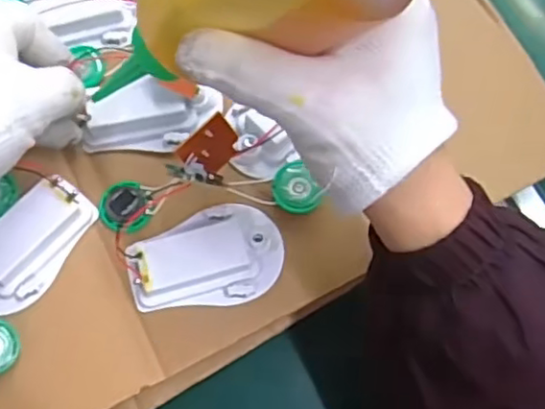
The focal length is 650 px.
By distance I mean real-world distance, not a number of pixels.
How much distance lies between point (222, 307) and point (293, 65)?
154 millimetres

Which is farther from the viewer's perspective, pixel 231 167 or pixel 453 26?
pixel 453 26

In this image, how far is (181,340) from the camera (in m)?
0.329

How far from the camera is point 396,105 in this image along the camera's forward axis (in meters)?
0.232

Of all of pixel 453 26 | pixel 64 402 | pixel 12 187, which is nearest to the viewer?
pixel 64 402

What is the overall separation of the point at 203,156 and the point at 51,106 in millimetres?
83

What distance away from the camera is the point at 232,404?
34.9 cm

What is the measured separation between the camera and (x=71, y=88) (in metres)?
0.309

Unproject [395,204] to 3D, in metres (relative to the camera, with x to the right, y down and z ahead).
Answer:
(0.047, 0.000, 0.253)

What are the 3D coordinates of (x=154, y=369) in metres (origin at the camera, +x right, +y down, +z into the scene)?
(-0.059, 0.082, 0.321)

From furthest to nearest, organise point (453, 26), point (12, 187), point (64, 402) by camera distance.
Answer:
point (453, 26), point (12, 187), point (64, 402)

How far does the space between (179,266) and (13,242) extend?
8.7cm

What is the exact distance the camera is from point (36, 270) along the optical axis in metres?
0.328

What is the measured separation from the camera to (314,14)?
195mm

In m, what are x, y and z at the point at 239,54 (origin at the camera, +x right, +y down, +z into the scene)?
(-0.011, -0.051, 0.219)

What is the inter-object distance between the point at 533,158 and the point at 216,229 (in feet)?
0.590

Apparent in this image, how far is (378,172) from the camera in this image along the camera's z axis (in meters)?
0.237

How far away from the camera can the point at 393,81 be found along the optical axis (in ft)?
0.755

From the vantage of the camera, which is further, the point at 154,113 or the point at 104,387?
the point at 154,113

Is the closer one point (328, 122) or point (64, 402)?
point (328, 122)

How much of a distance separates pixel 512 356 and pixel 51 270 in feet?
0.730

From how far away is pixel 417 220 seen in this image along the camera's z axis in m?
0.253

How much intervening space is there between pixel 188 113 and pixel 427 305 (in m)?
0.169
